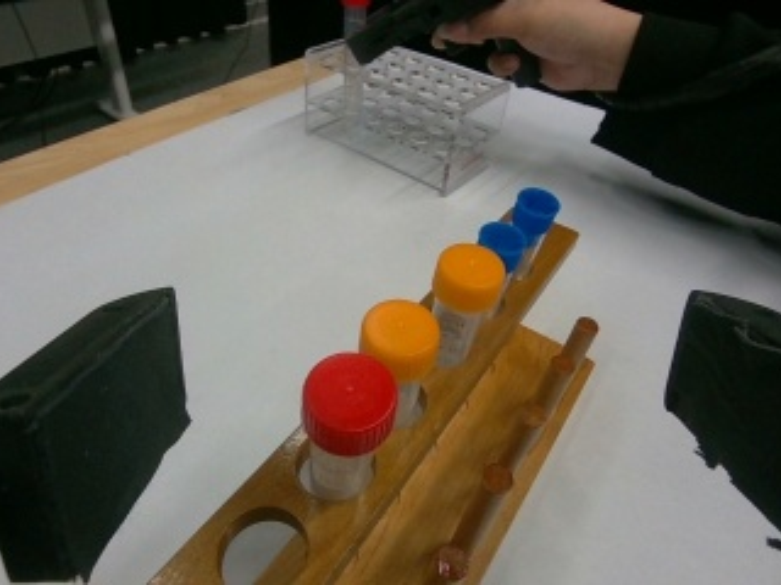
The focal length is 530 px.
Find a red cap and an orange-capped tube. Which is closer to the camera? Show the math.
Red cap: at (347, 408), depth ≈ 11.1 cm
Orange-capped tube: at (472, 269), depth ≈ 16.1 cm
Compare the depths: 11.1 < 16.1
Closer: red cap
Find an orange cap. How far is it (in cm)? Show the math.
Pixel: (399, 342)
Endpoints: (369, 310), (434, 362)
Apparent size = √((434 - 369)² + (362 - 310)²) = 83 px
Actual size ≈ 2.2 cm
Distance = focal length · actual size / apparent size = 530 · 2.2 / 83 = 14.0 cm
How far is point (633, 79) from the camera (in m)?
0.369
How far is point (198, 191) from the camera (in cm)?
40.8
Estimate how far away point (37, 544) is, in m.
0.062
